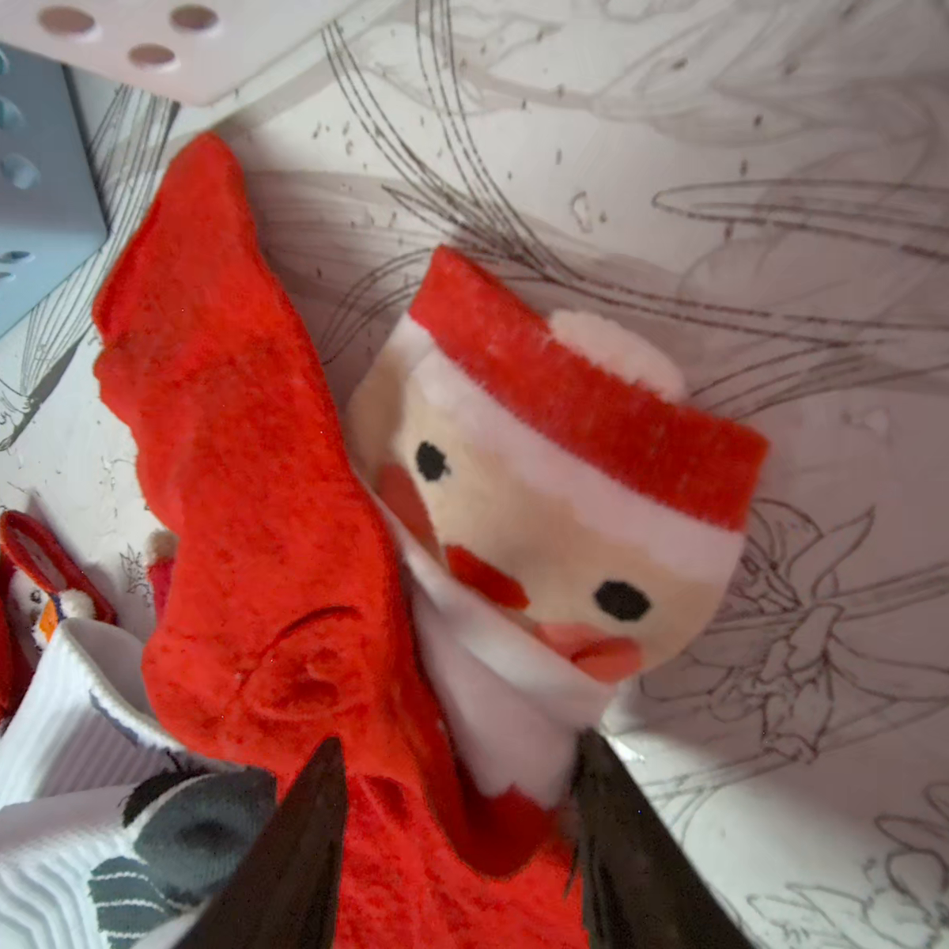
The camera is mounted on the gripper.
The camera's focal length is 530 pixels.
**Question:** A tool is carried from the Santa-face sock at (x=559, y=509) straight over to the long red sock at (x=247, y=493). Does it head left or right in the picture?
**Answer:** Left

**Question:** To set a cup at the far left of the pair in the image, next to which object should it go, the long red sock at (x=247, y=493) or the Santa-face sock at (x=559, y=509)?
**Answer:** The long red sock

